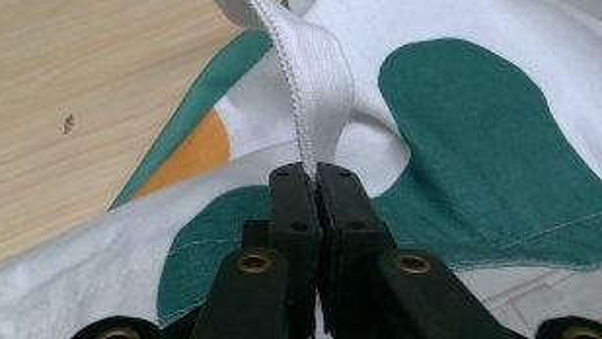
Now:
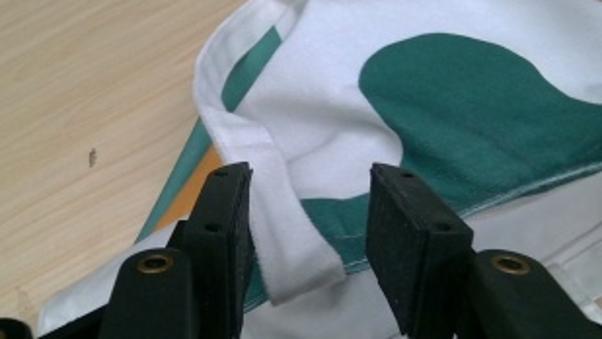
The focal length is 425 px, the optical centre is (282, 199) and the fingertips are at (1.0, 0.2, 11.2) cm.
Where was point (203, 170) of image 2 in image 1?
[187, 145]
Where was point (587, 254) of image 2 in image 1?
[577, 276]
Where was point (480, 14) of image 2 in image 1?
[503, 27]
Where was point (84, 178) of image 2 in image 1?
[57, 144]
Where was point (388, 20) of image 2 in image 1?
[412, 15]
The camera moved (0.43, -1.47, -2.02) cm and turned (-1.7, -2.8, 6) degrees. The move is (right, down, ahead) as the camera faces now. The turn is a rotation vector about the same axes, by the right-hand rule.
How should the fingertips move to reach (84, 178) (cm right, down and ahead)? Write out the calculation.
Match in image 1: (57, 144)
Lens distortion: small
Without the rotation = (57, 144) rotated by (1.7, 2.8, -6) degrees = (77, 155)
Shift in y = 155 - 178 = -23 px
Pixels from centre = 155 - 199 = -44 px
Depth = (focal length * move down - pixels from centre * move ahead) / shift = (425 * (-1.47) - (-44) * (-2.02)) / (-23) = (-624.75 - 88.88) / (-23) = -713.63 / (-23) = 31.0 cm
Right of the camera = (x - centre x) * depth / focal length = (84 - 282) * 31.0 / 425 = -14.4 cm
Down from the camera = (y - centre y) * depth / focal length = (178 - 199) * 31.0 / 425 = -1.5 cm
Offset = (right, down, depth) - fingertips = (-14.4, -1.5, 31.0) - (1.0, 0.2, 11.2) = (-15.4, -1.7, 19.8) cm
Between the fingers? no
